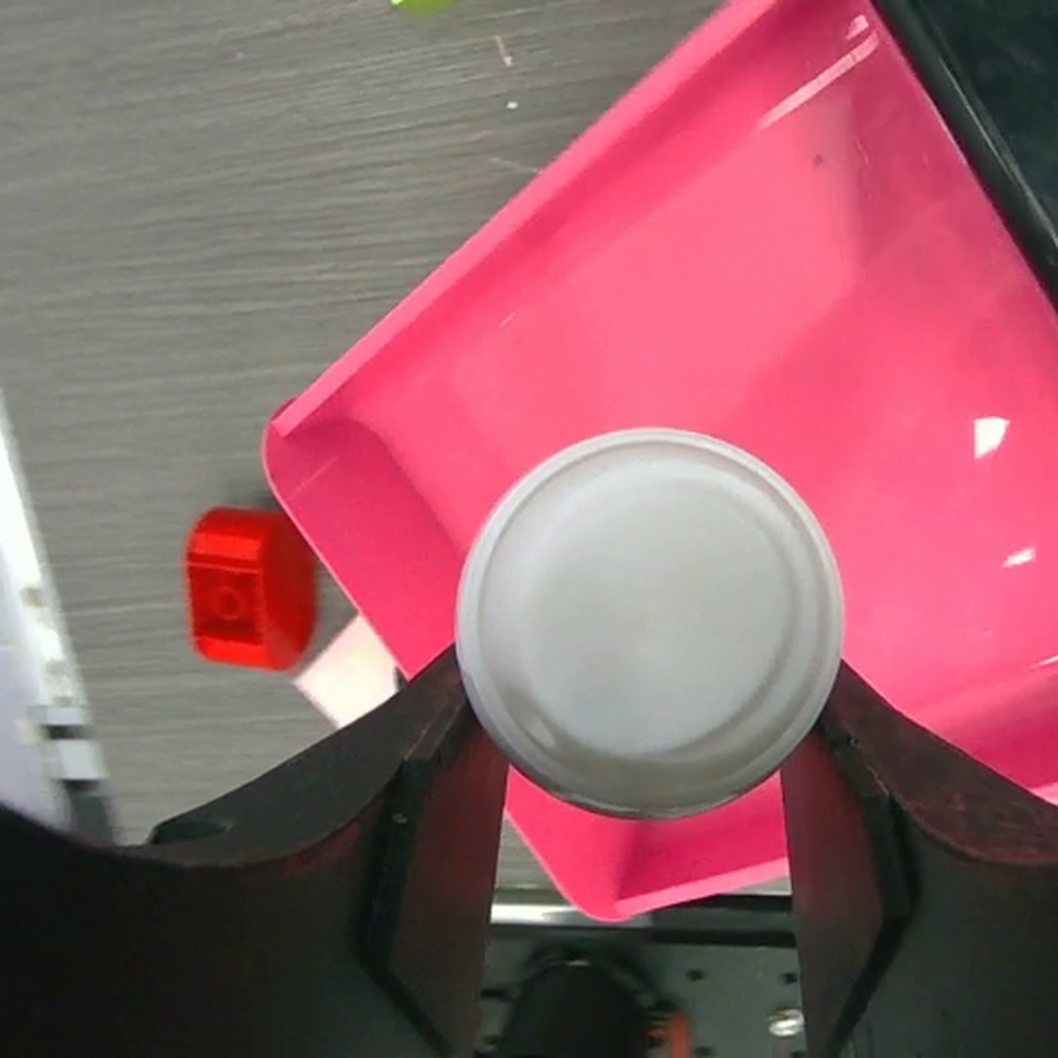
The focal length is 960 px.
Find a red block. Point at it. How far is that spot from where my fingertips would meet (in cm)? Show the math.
Where the fingertips would meet: pixel (640, 649), depth ≈ 14.9 cm
Red block: pixel (245, 556), depth ≈ 35.7 cm
Forward = object depth - fingertip depth = 35.7 - 14.9 = 20.8 cm
Right of the fingertips ≈ -15.2 cm
Down from the fingertips ≈ -1.0 cm
Distance = √(forward² + right² + down²) = √(20.8² + (-15.2)² + (-1.0)²) = 25.8 cm
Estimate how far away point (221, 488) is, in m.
0.393
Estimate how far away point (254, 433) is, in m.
0.384
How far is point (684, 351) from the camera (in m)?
0.225
